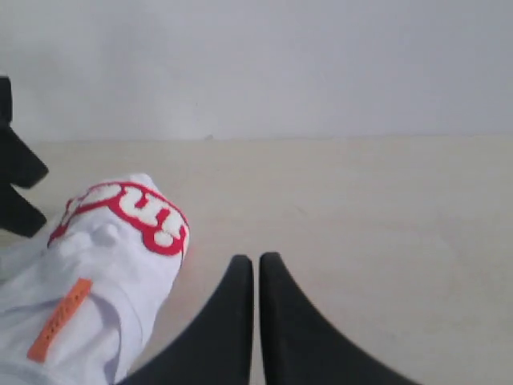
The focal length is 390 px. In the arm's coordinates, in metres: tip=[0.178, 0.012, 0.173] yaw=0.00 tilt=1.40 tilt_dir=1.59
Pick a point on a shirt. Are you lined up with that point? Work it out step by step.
Shirt: at (105, 265)
Spot straight below the gripper: below the picture
Gap right in the picture ≈ -0.136 m
Gap up in the picture ≈ 0.164 m
Picture right, in the arm's axes = (cos(yaw), sin(yaw)) = (cos(0.00), sin(0.00)) = (1.000, 0.000)
Picture up, in the arm's axes = (-sin(yaw), cos(yaw)) = (0.000, 1.000)
Move = gap right × picture right + gap up × picture up = -0.136 × (1.000, 0.000) + 0.164 × (0.000, 1.000) = (-0.136, 0.164) m
New position = tip + move = (0.178, 0.012) + (-0.136, 0.164) = (0.042, 0.176) m
Length of the move = √((-0.136)² + 0.164²) = 0.213 m
Lined up (within 0.02 m)? 0.213 ≥ 0.02, so no
